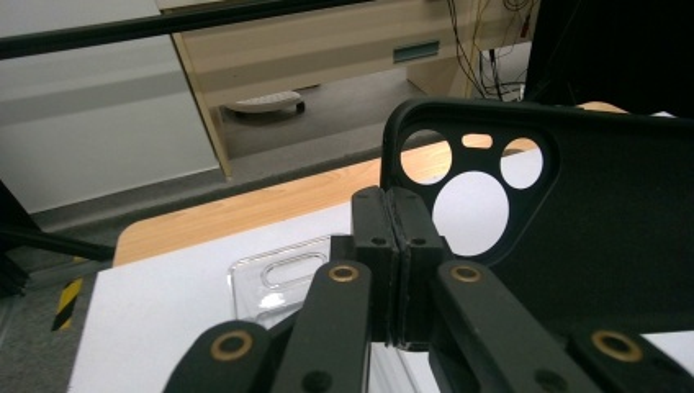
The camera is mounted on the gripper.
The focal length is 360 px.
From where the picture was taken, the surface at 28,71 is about 42.5 inches away.
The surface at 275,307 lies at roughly 13.1 inches from the camera.
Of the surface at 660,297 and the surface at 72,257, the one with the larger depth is the surface at 72,257.
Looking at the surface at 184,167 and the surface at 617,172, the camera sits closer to the surface at 617,172.
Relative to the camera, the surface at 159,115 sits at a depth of 50.5 inches.
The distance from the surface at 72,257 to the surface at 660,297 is 62.5 inches.
